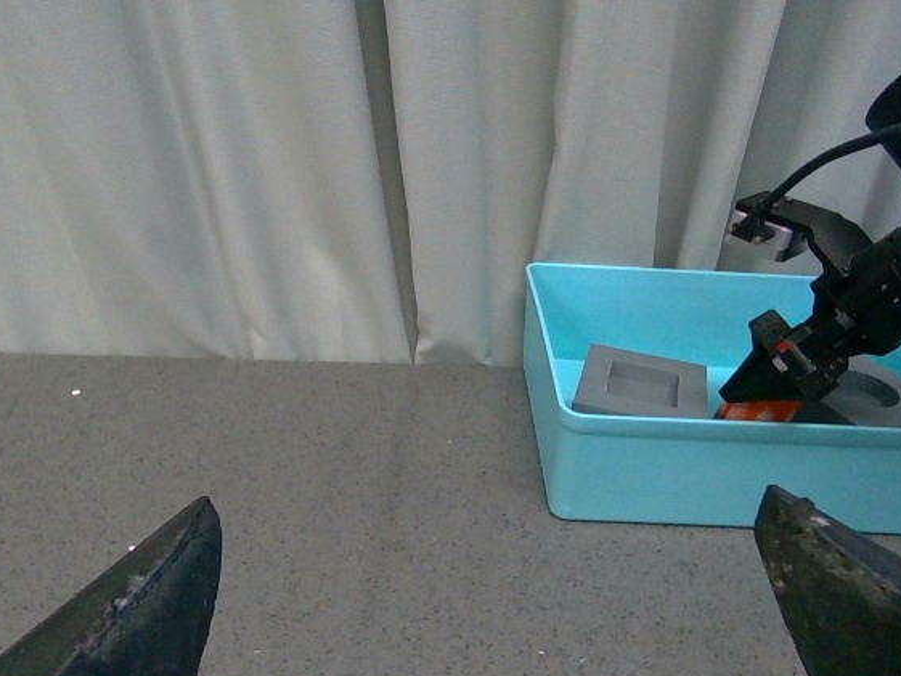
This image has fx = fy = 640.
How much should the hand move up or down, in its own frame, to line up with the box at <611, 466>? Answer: Down by 18.8 centimeters
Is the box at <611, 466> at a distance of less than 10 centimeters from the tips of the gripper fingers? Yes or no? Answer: No
